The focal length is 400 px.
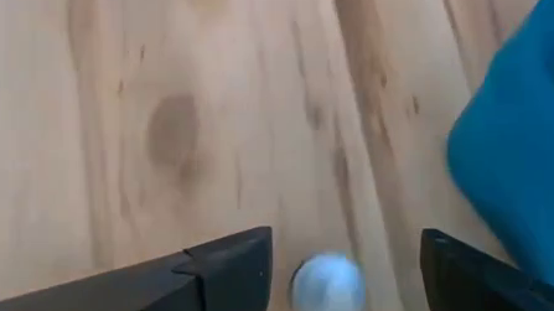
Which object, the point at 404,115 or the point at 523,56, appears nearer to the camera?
the point at 523,56

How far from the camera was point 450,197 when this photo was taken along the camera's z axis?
0.440ft

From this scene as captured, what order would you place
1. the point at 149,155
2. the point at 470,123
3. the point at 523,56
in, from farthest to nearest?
the point at 149,155, the point at 470,123, the point at 523,56

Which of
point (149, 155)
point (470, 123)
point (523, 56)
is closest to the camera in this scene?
point (523, 56)

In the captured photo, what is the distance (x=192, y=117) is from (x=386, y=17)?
0.083 metres

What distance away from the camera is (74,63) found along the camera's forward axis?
0.496 feet

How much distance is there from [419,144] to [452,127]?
0.015m

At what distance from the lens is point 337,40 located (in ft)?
0.504

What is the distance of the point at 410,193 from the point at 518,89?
53 mm

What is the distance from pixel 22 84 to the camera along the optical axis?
0.149 meters

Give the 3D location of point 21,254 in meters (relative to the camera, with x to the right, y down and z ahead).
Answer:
(-0.079, 0.031, 0.131)

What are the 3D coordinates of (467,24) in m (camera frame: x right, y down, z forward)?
(0.076, -0.052, 0.155)

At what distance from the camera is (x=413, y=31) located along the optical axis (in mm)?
155

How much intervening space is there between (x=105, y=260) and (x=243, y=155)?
2.15 inches

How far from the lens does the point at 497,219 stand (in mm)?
123

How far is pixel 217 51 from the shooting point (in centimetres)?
15.2

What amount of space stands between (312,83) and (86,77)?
0.080 meters

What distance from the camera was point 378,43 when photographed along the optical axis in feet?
0.502

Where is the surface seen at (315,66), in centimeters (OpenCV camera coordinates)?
(1.5, -3.3, 15.0)

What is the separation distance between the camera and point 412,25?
0.510 ft

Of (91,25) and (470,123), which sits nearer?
(470,123)

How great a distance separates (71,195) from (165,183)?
3.0 centimetres

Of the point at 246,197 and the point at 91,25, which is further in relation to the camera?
the point at 91,25
